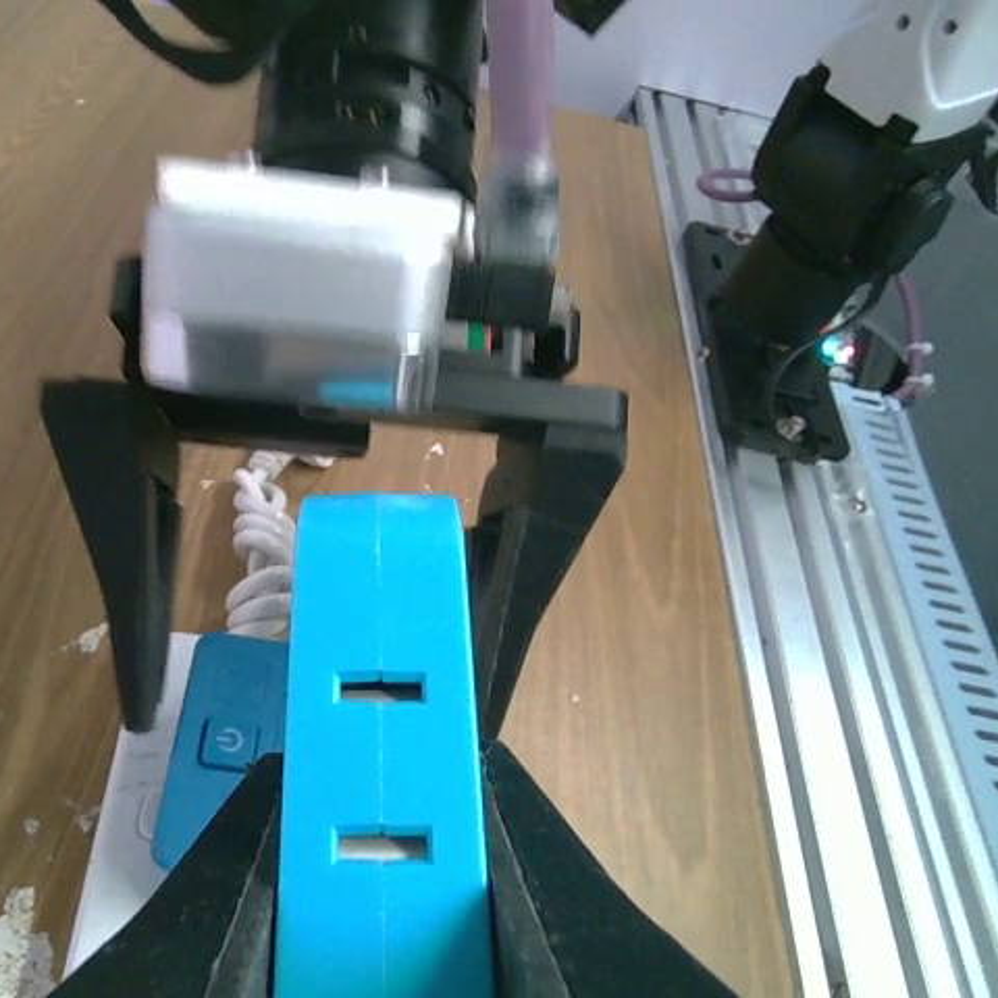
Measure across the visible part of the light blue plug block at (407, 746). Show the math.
Actual size ≈ 1.8 cm
Edges: (285, 746), (477, 746)
Size in pixels = 477 − 285 = 192 px
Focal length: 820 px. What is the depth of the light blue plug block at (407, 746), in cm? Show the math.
Depth = focal length × actual size / size in pixels = 820 × 1.8 / 192 = 7.7 cm
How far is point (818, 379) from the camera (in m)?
0.463
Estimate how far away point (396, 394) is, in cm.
11.6
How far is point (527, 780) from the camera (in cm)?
8.4
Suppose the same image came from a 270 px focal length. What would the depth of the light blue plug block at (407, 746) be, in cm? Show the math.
Depth = focal length × actual size / size in pixels = 270 × 1.8 / 192 = 2.5 cm
